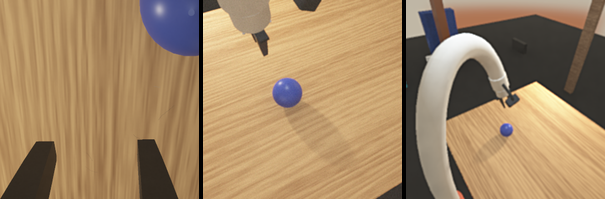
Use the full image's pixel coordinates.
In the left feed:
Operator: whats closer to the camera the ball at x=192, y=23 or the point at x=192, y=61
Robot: It's the ball at x=192, y=23.
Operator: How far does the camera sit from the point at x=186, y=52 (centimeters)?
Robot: I'd say 19.7 cm.
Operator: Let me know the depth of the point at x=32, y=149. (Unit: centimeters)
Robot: About 10.6 cm from the camera.
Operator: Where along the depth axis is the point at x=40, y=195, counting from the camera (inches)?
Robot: Roughly 3.7 in.
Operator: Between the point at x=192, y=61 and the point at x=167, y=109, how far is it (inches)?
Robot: Approximately 2.0 in.
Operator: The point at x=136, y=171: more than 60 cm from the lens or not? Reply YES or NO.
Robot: NO
